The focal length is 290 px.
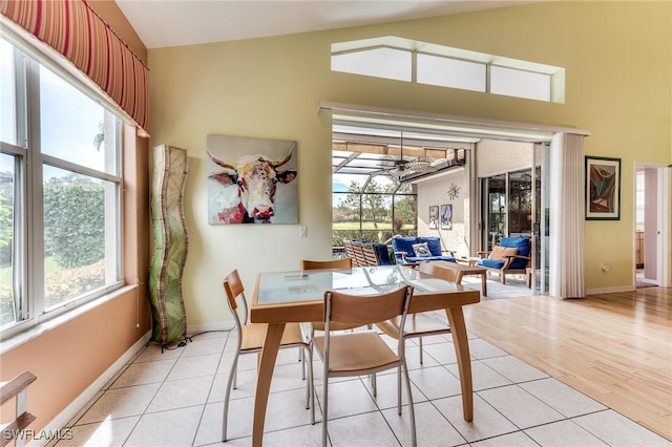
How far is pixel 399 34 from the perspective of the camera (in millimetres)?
3496

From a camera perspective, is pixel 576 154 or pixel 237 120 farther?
pixel 576 154

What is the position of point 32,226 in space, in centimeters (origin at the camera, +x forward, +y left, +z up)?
(150, 158, -1)

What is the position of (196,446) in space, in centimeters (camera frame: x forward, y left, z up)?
(147, 71, -114)

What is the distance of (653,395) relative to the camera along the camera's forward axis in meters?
1.91

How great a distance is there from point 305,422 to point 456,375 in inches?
46.8

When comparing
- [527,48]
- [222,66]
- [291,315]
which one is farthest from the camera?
[527,48]

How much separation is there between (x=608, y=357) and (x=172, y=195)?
4.04 m

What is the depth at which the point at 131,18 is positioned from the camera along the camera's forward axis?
239 centimetres

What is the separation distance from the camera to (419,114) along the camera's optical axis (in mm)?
3516

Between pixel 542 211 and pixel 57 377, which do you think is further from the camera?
pixel 542 211

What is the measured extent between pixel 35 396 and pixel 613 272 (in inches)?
259

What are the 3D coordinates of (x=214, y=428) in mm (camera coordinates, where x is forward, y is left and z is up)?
(1609, 676, -1144)

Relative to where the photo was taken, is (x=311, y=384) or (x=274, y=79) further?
(x=274, y=79)

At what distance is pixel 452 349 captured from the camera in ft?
8.42

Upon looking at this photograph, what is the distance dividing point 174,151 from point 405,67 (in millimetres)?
2886

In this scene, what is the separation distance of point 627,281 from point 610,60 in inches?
134

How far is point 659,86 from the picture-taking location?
14.8 feet

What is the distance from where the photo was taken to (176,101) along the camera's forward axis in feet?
9.45

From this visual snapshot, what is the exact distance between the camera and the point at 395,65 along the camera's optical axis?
362 cm

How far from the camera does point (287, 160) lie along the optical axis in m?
3.13

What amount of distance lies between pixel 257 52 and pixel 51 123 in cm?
202

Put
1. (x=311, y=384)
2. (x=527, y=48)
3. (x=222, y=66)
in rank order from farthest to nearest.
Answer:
(x=527, y=48) > (x=222, y=66) > (x=311, y=384)
